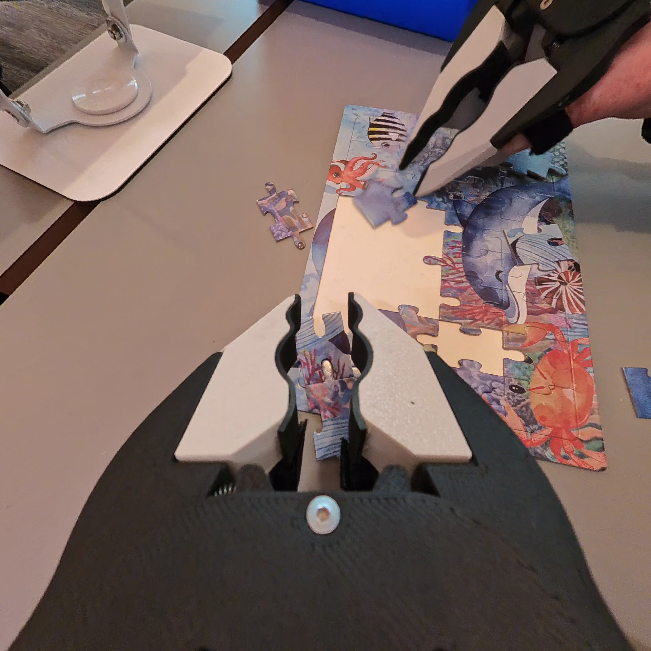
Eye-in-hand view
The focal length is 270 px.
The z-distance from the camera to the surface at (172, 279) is 22 centimetres.
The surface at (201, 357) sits 20 centimetres from the camera.
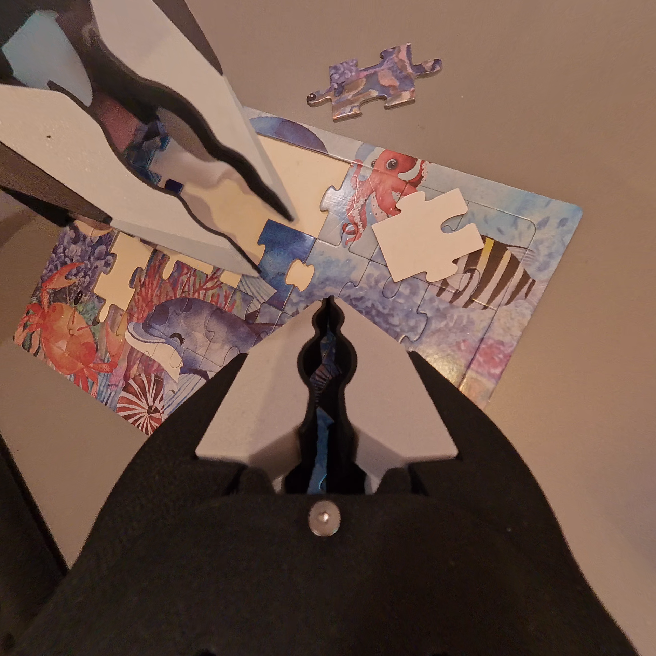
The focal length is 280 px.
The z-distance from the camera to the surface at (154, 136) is 19 centimetres.
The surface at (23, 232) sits 21 centimetres from the camera.
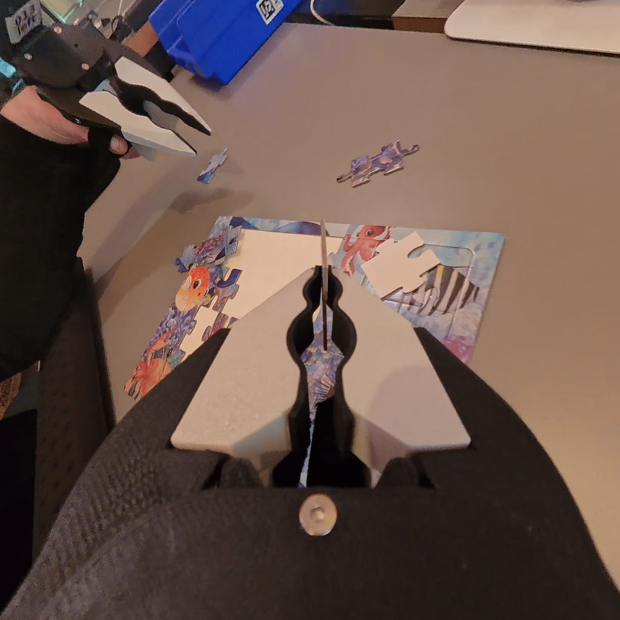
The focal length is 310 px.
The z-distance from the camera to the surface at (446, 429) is 7 centimetres.
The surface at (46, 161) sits 36 centimetres from the camera.
